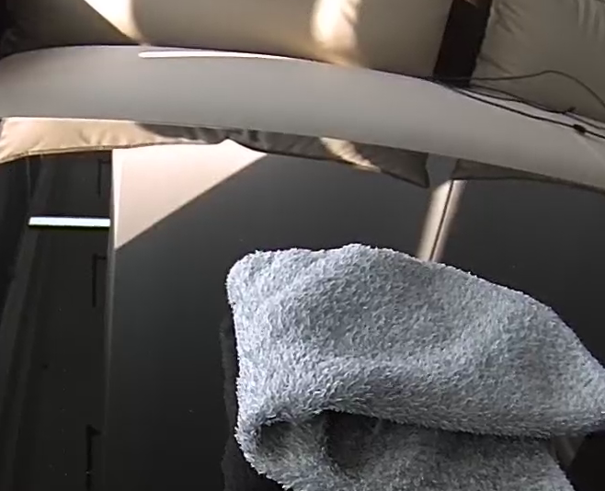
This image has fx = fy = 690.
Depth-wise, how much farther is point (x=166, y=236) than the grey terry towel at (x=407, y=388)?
About 15.8 cm.
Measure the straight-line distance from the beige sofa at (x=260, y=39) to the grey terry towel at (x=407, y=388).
About 122.3 cm.
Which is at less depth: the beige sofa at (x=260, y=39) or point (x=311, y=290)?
Point (x=311, y=290).
